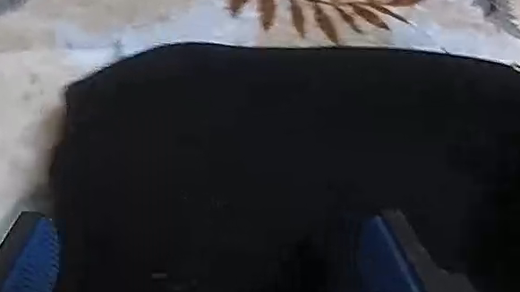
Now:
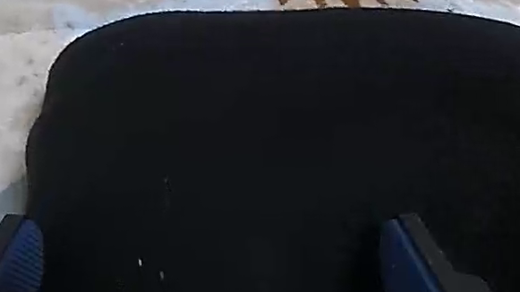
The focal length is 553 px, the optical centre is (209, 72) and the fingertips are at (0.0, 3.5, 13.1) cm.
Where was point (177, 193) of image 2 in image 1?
[194, 209]
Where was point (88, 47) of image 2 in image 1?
[105, 77]
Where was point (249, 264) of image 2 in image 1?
[259, 270]
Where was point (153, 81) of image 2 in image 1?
[168, 108]
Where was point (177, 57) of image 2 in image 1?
[188, 87]
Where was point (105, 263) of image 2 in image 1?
[121, 269]
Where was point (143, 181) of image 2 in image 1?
[164, 198]
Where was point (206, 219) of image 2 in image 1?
[221, 232]
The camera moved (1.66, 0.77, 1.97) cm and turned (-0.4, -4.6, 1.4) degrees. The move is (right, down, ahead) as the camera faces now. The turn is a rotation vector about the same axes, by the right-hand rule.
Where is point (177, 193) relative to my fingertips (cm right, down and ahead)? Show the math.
In image 1: (194, 209)
Lens distortion: small
Without the rotation = (194, 209) rotated by (0.4, 4.6, -1.4) degrees = (242, 205)
Disparity in x = 242 - 177 = 65 px
Pixels from centre = 242 - 209 = 33 px
Depth = (focal length · move right - pixels from centre · move ahead) / disparity = (553 · 1.66 - 33 · 1.97) / 65 = (917.98 - 65.01) / 65 = 852.97 / 65 = 13.1 cm
Right of the camera = (x - centre x) · depth / focal length = (177 - 209) · 13.1 / 553 = -0.8 cm
Down from the camera = (y - centre y) · depth / focal length = (193 - 72) · 13.1 / 553 = 2.9 cm
Offset = (right, down, depth) - fingertips = (-0.8, 2.9, 13.1) - (0.0, 3.5, 13.1) = (-0.8, -0.6, 0.0) cm
Is that point where the fingertips would close? yes
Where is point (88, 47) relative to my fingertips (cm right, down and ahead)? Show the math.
In image 1: (105, 77)
Lens distortion: small
Without the rotation = (105, 77) rotated by (0.4, 4.6, -1.4) degrees = (150, 75)
Disparity in x = 150 - 88 = 62 px
Pixels from centre = 150 - 209 = -59 px
Depth = (focal length · move right - pixels from centre · move ahead) / disparity = (553 · 1.66 - (-59) · 1.97) / 62 = (917.98 - (-116.23)) / 62 = 1034.21 / 62 = 16.7 cm
Right of the camera = (x - centre x) · depth / focal length = (88 - 209) · 16.7 / 553 = -3.7 cm
Down from the camera = (y - centre y) · depth / focal length = (47 - 72) · 16.7 / 553 = -0.8 cm
Offset = (right, down, depth) - fingertips = (-3.7, -0.8, 16.7) - (0.0, 3.5, 13.1) = (-3.7, -4.3, 3.6) cm
Is that point where the fingertips would close? no
